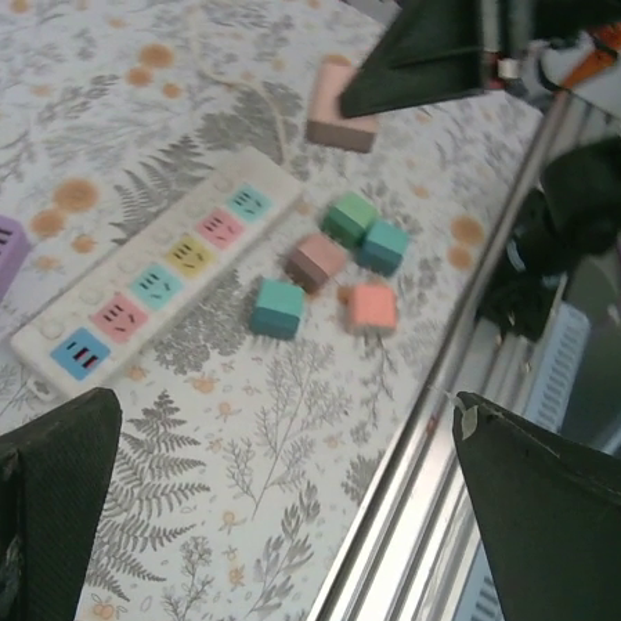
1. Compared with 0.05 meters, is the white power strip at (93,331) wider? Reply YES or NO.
YES.
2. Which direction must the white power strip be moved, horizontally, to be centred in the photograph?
right
